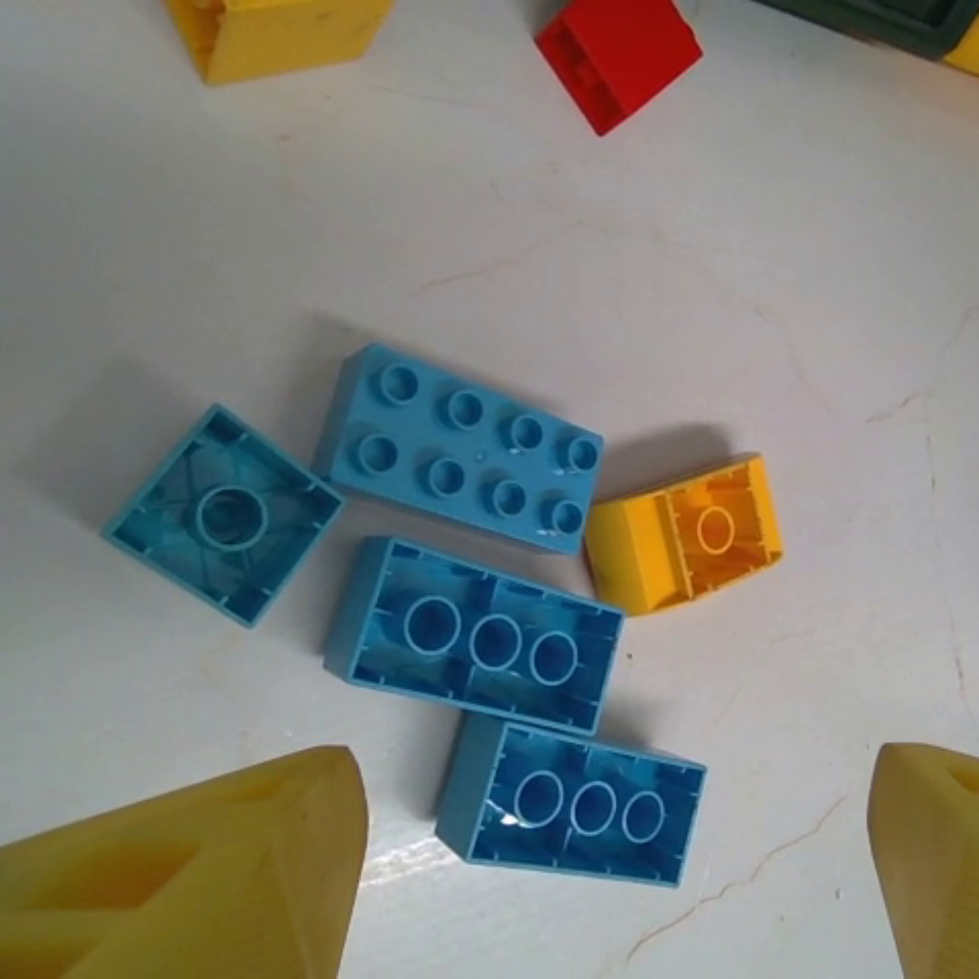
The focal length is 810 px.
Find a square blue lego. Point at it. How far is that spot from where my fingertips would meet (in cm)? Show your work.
Where the fingertips would meet: at (616, 786), depth ≈ 9.4 cm
Square blue lego: at (227, 514), depth ≈ 15.6 cm
Forward = object depth - fingertip depth = 15.6 - 9.4 = 6.2 cm
Right of the fingertips ≈ -7.5 cm
Down from the fingertips ≈ -3.0 cm
Straight-line distance = √(forward² + right² + down²) = √(6.2² + (-7.5)² + (-3.0)²) = 10.2 cm
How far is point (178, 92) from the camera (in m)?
0.171
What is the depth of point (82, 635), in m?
0.158
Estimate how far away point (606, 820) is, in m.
0.197
